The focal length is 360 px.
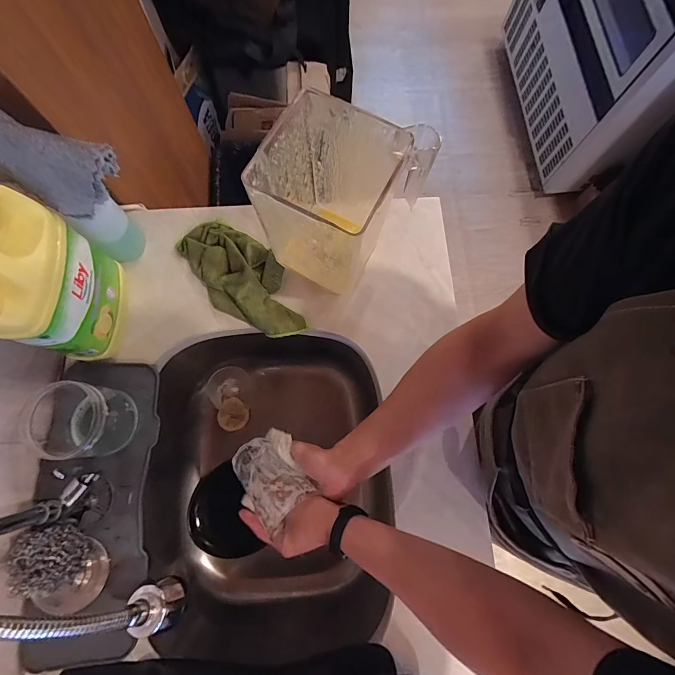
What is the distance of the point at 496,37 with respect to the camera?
1.923 metres

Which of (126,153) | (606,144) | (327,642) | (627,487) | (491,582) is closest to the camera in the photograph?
(627,487)

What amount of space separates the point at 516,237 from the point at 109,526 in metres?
1.677

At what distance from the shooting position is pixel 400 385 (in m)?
0.446

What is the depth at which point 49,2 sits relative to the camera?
1.467ft

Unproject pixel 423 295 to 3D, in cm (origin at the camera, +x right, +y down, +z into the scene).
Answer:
(13.7, -6.7, 57.0)

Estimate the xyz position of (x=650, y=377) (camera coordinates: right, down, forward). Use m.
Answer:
(0.178, 0.023, 0.205)

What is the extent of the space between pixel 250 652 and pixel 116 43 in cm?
96.2

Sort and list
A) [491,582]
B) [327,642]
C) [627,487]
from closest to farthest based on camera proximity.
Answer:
[627,487], [491,582], [327,642]

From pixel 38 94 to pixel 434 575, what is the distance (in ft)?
2.243

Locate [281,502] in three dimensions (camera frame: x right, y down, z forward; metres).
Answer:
(-0.071, 0.209, 0.456)

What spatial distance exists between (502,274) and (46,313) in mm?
1533

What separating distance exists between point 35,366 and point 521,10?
223.0cm

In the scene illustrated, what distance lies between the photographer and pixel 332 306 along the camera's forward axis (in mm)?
568

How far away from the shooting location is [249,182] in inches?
14.59

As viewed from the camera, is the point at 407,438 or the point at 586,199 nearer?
the point at 407,438

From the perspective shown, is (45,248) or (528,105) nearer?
(45,248)

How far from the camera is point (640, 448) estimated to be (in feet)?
0.676

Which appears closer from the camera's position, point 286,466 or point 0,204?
point 0,204

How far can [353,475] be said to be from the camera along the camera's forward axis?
470 mm

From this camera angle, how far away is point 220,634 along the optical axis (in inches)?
20.68

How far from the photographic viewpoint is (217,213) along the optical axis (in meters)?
0.591

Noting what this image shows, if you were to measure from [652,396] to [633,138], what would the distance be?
161.9 cm
